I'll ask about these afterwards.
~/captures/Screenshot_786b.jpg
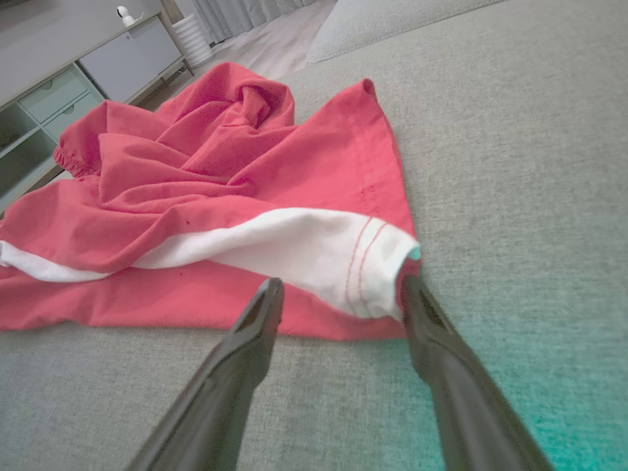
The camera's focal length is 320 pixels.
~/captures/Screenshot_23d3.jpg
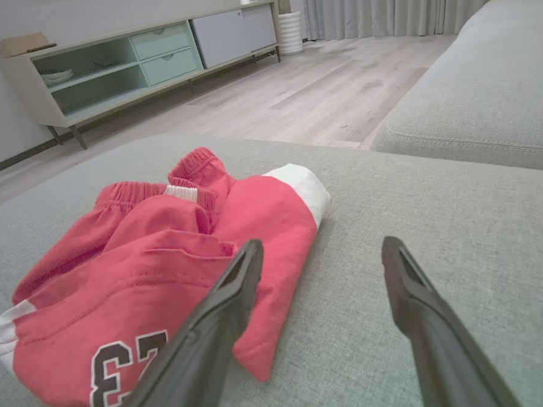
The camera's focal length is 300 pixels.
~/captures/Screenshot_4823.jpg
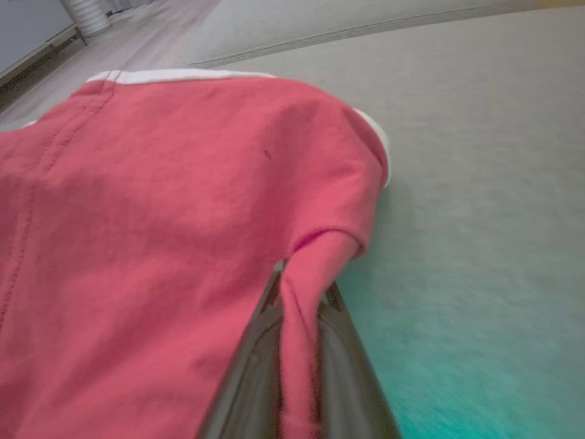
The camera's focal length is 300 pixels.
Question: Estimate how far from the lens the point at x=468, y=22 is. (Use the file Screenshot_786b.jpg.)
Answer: 26.1 centimeters.

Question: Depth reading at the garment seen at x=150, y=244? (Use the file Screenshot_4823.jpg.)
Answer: 10.3 centimeters.

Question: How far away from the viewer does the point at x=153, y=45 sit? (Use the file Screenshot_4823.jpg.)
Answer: 197.0 centimeters.

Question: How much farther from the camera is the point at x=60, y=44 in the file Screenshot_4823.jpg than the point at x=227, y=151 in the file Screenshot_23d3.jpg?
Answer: 195.1 centimeters.

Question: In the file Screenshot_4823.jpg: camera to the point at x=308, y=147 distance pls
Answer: 10.5 centimeters.

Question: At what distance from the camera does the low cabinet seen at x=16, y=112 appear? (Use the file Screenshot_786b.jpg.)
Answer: 175.0 centimeters.

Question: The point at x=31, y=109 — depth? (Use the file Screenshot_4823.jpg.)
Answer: 169.9 centimeters.

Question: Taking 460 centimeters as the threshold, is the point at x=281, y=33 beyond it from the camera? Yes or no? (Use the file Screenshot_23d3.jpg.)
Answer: No.

